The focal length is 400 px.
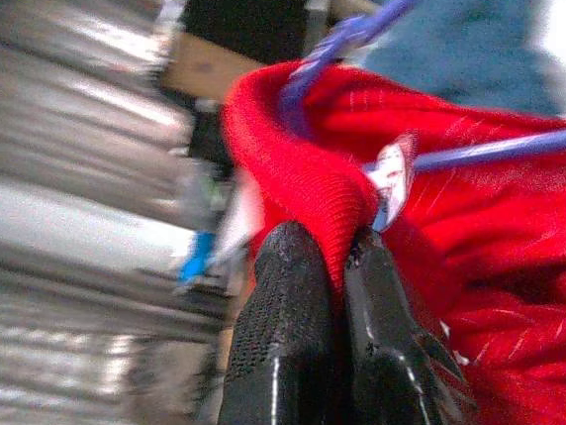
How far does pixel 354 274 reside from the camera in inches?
2.69

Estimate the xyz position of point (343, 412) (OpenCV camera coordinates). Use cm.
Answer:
(0.9, 3.0, 6.1)

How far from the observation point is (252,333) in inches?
2.43

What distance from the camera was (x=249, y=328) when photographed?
6.3cm

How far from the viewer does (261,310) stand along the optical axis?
64mm

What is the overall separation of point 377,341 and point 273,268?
0.068ft

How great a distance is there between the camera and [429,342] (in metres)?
0.059

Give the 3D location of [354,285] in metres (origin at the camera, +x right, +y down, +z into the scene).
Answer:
(0.012, 0.012, 0.067)

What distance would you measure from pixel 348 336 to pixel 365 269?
0.011m

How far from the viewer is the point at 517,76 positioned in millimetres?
331

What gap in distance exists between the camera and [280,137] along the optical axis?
0.097 m

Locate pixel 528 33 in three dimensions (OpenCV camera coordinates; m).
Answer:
(0.225, -0.164, 0.360)

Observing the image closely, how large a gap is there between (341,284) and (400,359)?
18 mm

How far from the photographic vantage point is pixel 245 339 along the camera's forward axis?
6.2 centimetres

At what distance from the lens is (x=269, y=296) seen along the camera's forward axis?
0.212 feet

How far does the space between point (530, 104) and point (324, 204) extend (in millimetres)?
310

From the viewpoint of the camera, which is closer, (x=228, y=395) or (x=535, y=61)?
(x=228, y=395)

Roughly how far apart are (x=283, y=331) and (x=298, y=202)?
0.099ft
